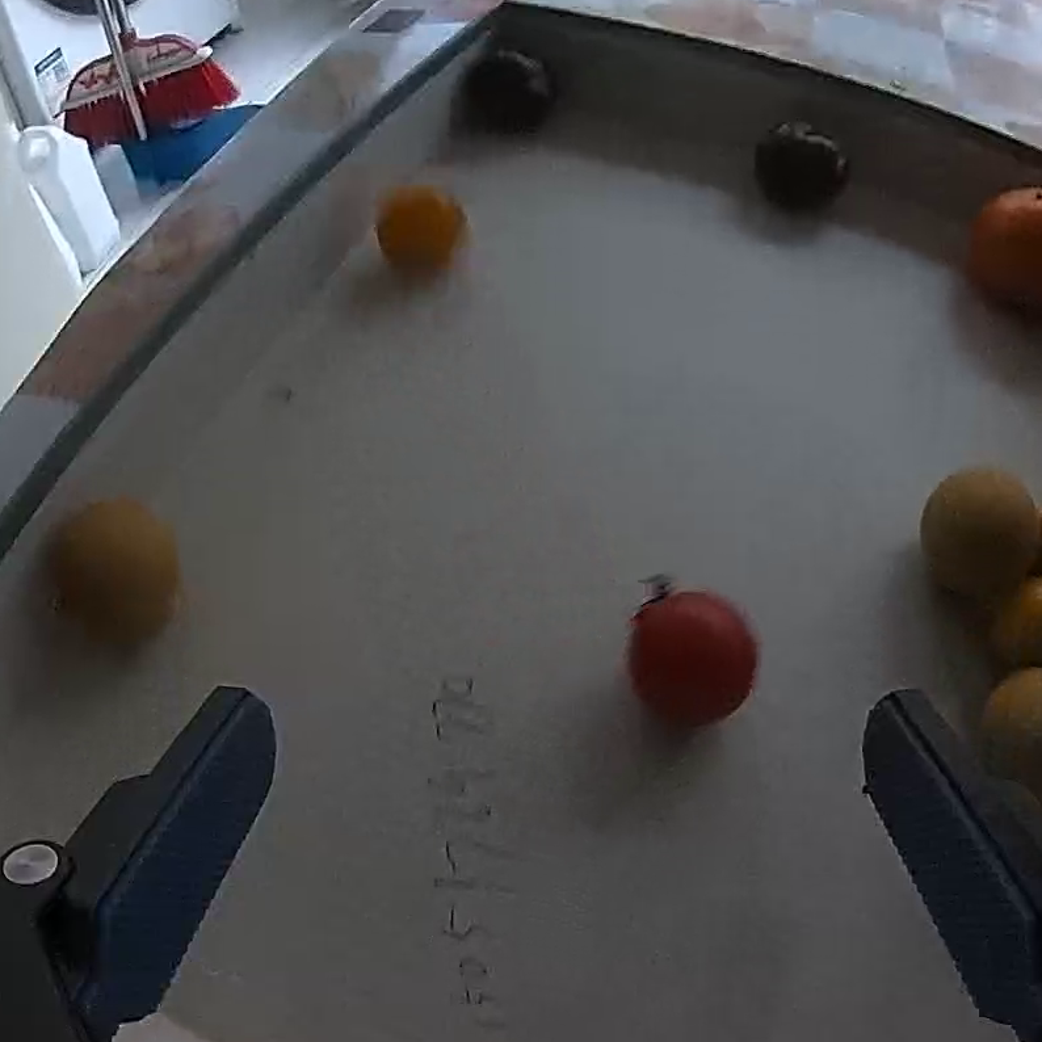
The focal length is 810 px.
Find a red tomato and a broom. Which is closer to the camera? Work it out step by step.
Red tomato: pixel (690, 654), depth ≈ 12.8 cm
Broom: pixel (137, 76), depth ≈ 97.5 cm
Compare the depths: 12.8 < 97.5
Answer: red tomato
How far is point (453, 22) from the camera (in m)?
0.302
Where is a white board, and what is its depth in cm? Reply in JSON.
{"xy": [561, 417], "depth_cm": 18.0}
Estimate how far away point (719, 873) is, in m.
0.126
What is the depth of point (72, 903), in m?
0.061
